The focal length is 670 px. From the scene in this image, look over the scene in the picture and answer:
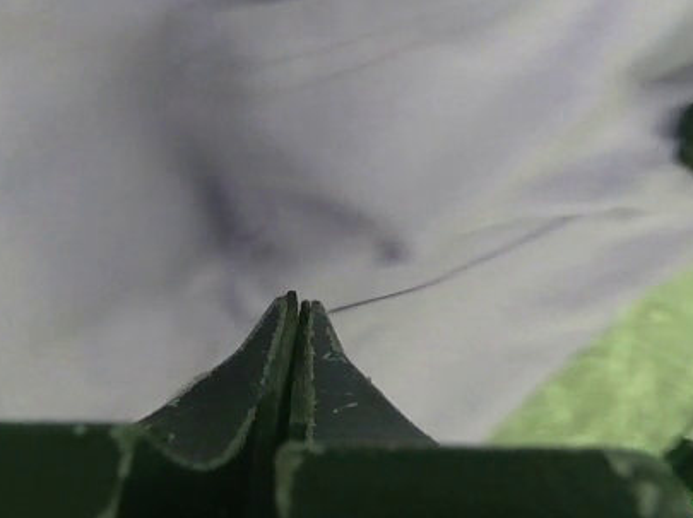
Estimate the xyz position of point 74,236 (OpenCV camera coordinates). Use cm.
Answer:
(-6.6, -0.5, 16.0)

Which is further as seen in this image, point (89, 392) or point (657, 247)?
point (657, 247)

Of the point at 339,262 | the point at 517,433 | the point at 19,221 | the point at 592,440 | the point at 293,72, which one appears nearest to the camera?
the point at 19,221

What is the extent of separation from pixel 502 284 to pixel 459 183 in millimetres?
49

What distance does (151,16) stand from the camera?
5.98 inches

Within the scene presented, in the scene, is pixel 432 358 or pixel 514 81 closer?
pixel 514 81

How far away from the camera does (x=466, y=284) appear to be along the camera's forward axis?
9.33 inches

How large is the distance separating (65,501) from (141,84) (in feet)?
0.458

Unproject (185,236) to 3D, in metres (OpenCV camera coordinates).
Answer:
(-0.042, -0.006, 0.175)

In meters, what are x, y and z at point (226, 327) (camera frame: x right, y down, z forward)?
(-0.034, 0.019, 0.192)

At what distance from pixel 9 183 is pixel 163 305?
50mm

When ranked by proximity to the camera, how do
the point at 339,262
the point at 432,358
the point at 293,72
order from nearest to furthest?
the point at 293,72 < the point at 339,262 < the point at 432,358

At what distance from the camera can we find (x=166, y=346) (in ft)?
0.602

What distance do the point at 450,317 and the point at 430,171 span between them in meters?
0.056

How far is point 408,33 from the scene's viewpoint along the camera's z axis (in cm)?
19.0

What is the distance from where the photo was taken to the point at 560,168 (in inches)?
9.49

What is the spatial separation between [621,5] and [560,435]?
7.12 inches

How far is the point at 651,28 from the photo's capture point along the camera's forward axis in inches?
9.49

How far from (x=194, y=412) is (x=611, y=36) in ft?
0.685

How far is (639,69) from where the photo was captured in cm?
24.5

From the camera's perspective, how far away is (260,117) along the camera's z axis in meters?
0.175

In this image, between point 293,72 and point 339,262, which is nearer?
point 293,72

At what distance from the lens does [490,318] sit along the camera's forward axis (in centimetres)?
25.0
